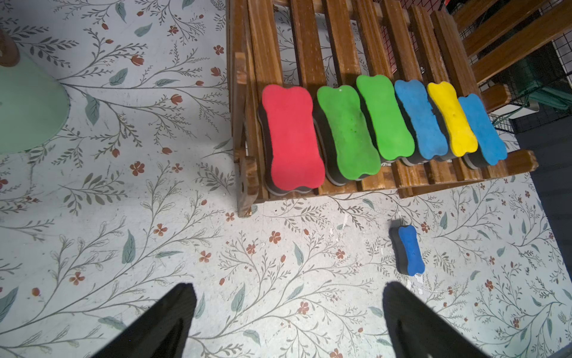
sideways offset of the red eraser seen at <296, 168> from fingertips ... 0.7 centimeters to the right
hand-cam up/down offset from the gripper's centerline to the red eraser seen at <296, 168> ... 3.6 centimeters up
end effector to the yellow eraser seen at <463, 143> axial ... 11.2 centimeters
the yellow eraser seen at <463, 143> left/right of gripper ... right
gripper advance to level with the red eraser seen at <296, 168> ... 5.3 centimeters
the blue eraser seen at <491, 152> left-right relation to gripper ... right
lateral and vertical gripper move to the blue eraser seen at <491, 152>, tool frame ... 19.7 centimeters to the right, then 2.3 centimeters up
